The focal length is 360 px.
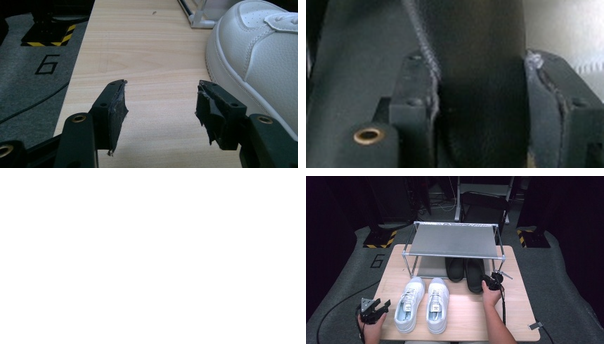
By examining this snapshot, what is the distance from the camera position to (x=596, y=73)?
144mm

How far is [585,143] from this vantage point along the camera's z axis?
2.92 inches

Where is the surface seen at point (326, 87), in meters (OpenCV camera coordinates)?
(-0.066, 0.002, 0.186)

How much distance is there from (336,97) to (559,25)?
0.11 m

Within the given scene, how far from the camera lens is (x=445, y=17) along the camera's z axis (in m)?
0.09

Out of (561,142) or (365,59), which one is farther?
(365,59)

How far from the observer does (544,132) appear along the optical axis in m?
0.09

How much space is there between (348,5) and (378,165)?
16.1 centimetres

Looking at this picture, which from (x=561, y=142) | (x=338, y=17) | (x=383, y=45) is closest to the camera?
(x=561, y=142)

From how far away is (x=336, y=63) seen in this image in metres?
0.19

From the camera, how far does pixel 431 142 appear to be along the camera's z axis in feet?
0.24

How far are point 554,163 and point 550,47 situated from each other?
0.09 metres

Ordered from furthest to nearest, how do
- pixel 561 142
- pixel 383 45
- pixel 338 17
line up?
pixel 338 17, pixel 383 45, pixel 561 142

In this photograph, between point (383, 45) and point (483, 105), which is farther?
point (383, 45)

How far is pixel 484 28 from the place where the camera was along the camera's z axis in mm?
96

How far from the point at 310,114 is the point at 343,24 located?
5.2 cm

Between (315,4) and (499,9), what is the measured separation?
143 millimetres

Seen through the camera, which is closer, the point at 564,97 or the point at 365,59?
the point at 564,97

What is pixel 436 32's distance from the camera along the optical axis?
8.6cm

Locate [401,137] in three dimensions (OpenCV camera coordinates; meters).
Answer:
(-0.011, 0.011, 0.074)

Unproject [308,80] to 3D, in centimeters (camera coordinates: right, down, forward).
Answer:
(-7.9, -0.2, 19.3)

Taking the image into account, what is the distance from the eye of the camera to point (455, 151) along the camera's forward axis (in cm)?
8.4
